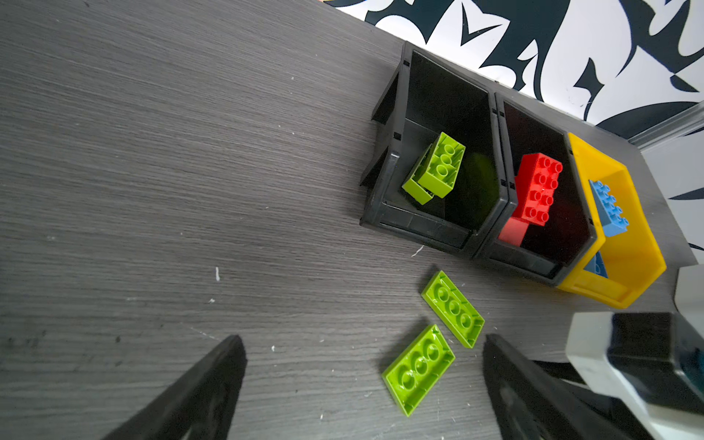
(1) How far into the scene is the yellow bin at (640, 259), counting from the camera?
Solution: 304 mm
(2) The yellow bin at (640, 259) — left of the gripper or not? True or false?
Solution: false
